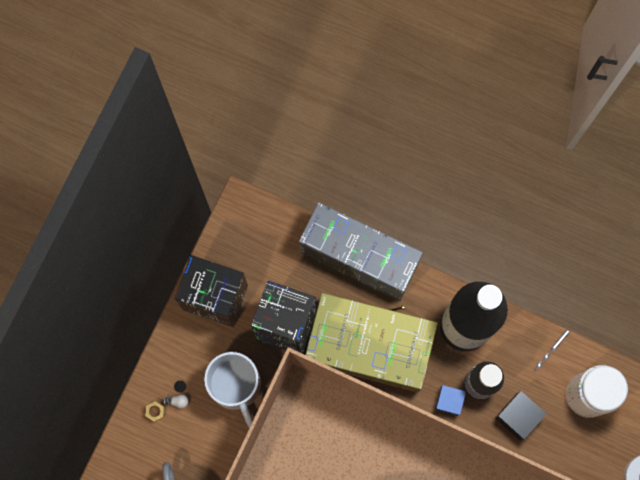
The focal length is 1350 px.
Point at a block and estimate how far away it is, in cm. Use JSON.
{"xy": [520, 415], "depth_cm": 194.2}
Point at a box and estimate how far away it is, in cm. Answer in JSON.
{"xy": [371, 342], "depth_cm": 194.7}
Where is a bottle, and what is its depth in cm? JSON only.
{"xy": [483, 380], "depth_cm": 186.1}
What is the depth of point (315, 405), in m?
1.990
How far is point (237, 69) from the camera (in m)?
2.973
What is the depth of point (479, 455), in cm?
197.6
